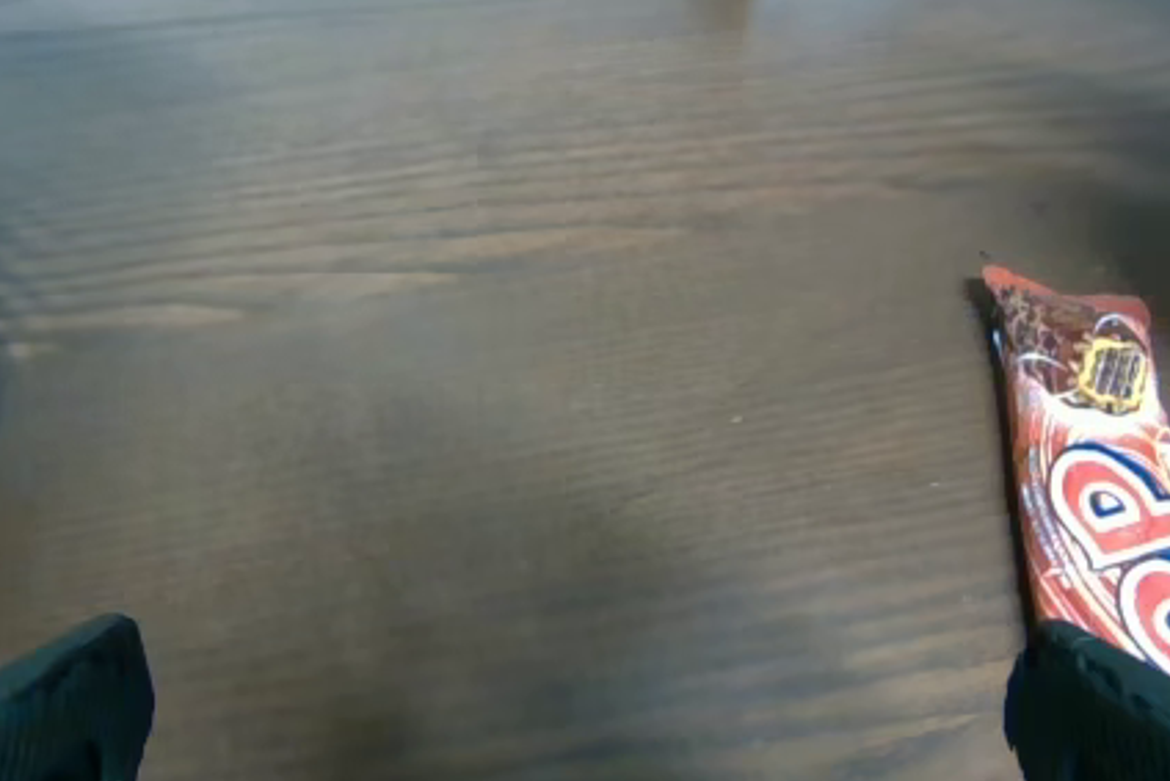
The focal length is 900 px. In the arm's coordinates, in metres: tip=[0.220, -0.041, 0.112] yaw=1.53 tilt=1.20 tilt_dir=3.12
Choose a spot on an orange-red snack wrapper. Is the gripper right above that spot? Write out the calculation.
Orange-red snack wrapper: at (1127, 567)
Spot straight below the gripper: below the image
Gap right in the image ≈ 0.132 m
Gap up in the image ≈ 0.068 m
Image right, in the arm's axes = (cos(yaw), sin(yaw)) = (cos(1.53), sin(1.53)) = (0.041, 0.999)
Image up, in the arm's axes = (-sin(yaw), cos(yaw)) = (-0.999, 0.041)
Move = gap right × image right + gap up × image up = 0.132 × (0.041, 0.999) + 0.068 × (-0.999, 0.041) = (-0.063, 0.135) m
Goal = tip + move = (0.220, -0.041) + (-0.063, 0.135) = (0.157, 0.094) m
Length of the move = √((-0.063)² + 0.135²) = 0.149 m
Lined up (within 0.02 m)? 0.149 ≥ 0.02, so no
